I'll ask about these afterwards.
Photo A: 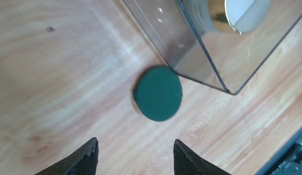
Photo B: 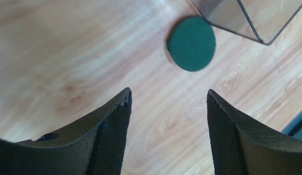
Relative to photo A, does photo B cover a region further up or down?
Down
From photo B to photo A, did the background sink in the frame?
Yes
